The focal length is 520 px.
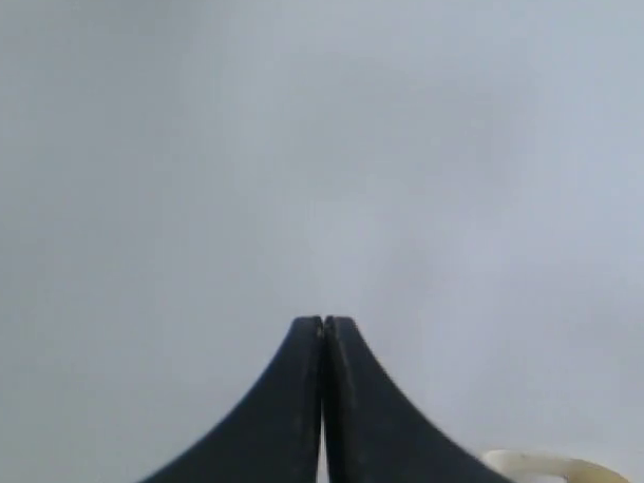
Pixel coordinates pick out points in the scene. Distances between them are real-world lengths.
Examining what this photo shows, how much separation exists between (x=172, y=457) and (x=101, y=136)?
1.430ft

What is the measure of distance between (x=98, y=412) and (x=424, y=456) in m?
0.756

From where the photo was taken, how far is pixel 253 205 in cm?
68.4

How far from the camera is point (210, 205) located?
0.682m

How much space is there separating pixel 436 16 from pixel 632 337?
0.483 m

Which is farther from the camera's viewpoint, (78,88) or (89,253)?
(89,253)

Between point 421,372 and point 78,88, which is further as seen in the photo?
point 421,372

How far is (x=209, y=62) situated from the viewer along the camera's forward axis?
63.1 centimetres

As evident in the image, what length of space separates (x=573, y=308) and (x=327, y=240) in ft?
1.087

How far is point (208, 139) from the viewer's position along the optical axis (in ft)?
2.155

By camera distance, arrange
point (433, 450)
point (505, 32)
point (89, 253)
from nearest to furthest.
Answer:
point (433, 450) → point (505, 32) → point (89, 253)

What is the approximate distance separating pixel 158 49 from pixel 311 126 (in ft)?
0.684

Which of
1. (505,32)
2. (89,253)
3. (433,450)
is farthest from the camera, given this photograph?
(89,253)

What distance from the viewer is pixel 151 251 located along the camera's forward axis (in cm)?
69.4

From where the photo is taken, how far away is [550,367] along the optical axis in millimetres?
697

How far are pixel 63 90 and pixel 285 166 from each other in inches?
11.38

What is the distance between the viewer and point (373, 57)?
63.6 centimetres

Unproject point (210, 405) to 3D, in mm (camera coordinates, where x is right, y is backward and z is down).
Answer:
(-150, -718, 221)

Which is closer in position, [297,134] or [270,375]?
[270,375]

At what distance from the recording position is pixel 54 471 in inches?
28.79

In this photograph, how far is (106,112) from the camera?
64.2cm

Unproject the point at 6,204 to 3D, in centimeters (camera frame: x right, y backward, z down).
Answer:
(-40.9, -68.0, -4.9)

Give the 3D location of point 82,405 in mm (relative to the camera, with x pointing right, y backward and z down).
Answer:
(-323, -723, 221)
